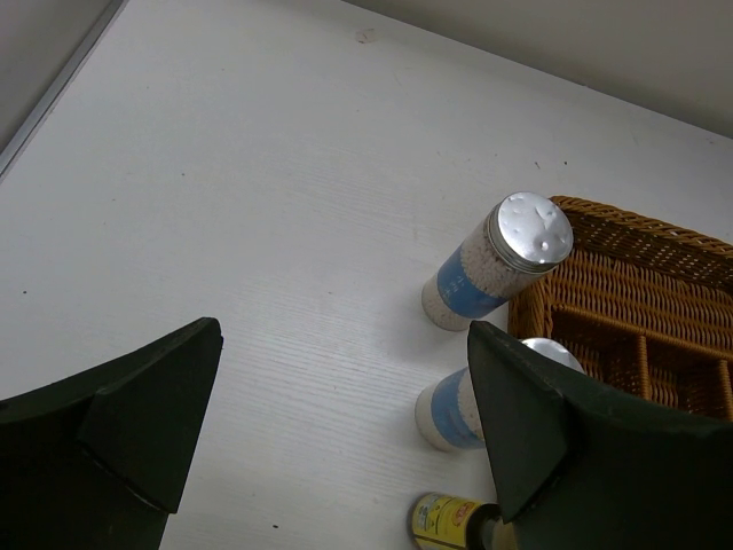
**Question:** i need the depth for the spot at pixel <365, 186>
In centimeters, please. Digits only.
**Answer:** 46.7

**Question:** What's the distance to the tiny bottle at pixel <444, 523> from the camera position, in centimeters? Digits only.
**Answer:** 29.0

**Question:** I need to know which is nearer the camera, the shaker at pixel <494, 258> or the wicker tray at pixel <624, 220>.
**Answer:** shaker

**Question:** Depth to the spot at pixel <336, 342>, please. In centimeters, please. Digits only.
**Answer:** 39.5

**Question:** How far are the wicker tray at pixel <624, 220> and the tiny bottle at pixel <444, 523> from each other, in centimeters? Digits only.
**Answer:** 34.1

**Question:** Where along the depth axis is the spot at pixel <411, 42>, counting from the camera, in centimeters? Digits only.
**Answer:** 56.9

